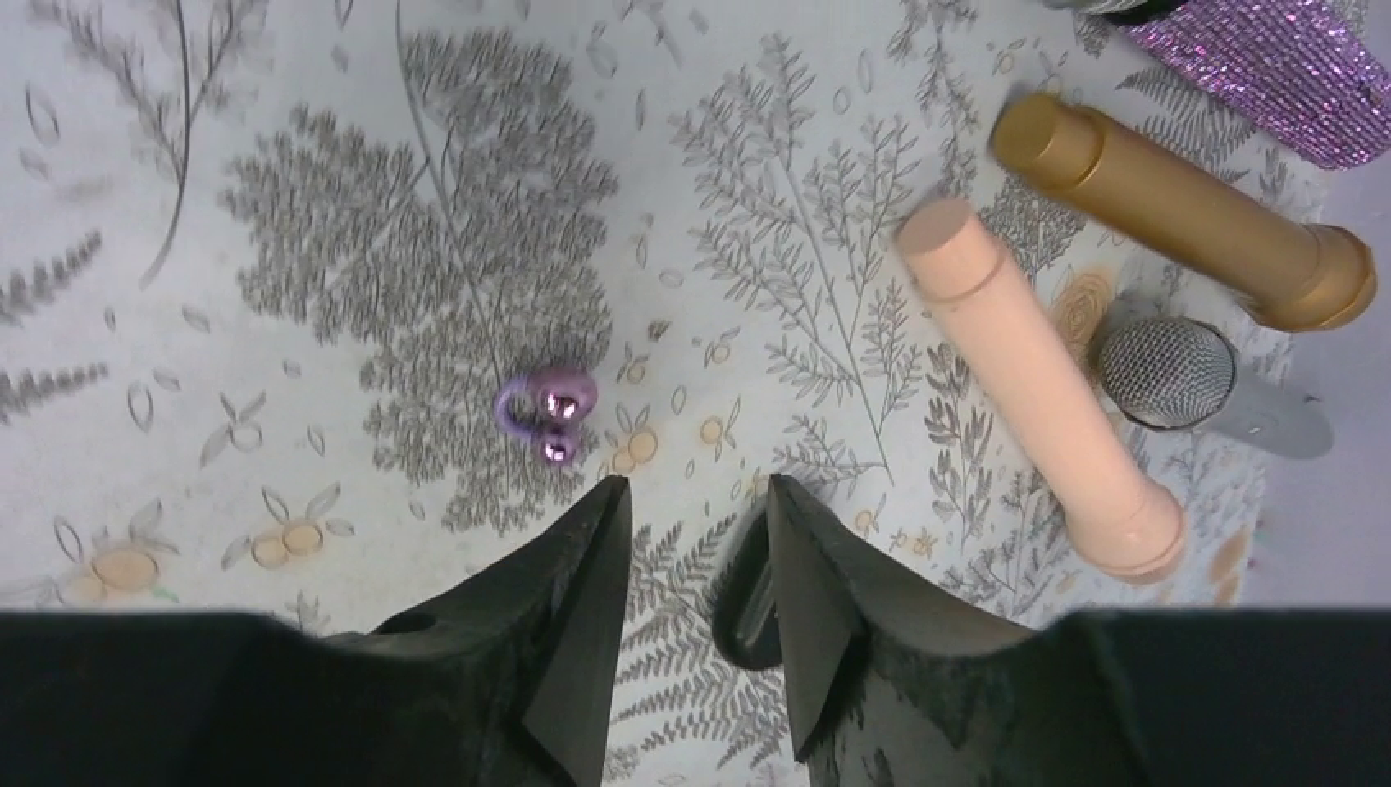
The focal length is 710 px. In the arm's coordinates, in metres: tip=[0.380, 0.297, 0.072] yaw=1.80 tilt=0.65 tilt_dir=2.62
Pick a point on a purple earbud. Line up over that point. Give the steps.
Purple earbud: at (563, 392)
Where the gripper would land: (595, 385)
Error right in the image: about -0.011 m
Error up in the image: about 0.002 m
Image right, in the arm's axes = (cos(yaw), sin(yaw)) = (cos(1.80), sin(1.80)) = (-0.227, 0.974)
Image up, in the arm's axes = (-sin(yaw), cos(yaw)) = (-0.974, -0.227)
Move = error right * image right + error up * image up = -0.011 * (-0.227, 0.974) + 0.002 * (-0.974, -0.227) = (0.001, -0.011) m
Goal = tip + move = (0.380, 0.297) + (0.001, -0.011) = (0.381, 0.286) m
Distance to move = sqrt(0.001^2 + (-0.011)^2) = 0.011 m
Already lined up (within 0.02 m)? 0.011 < 0.02, so yes
